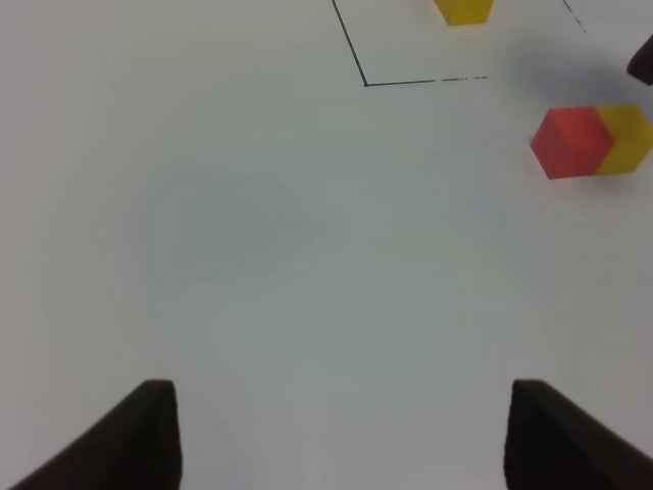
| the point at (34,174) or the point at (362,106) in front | the point at (34,174) |
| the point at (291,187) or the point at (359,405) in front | the point at (359,405) |
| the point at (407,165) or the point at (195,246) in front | the point at (195,246) |
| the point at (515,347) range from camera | 420mm |
